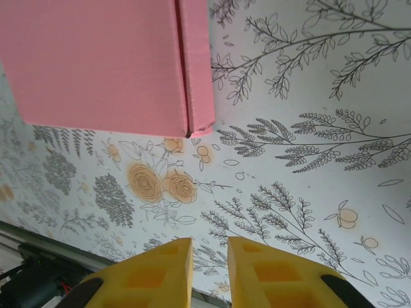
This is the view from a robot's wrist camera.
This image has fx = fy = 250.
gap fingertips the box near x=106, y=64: 0.13 metres
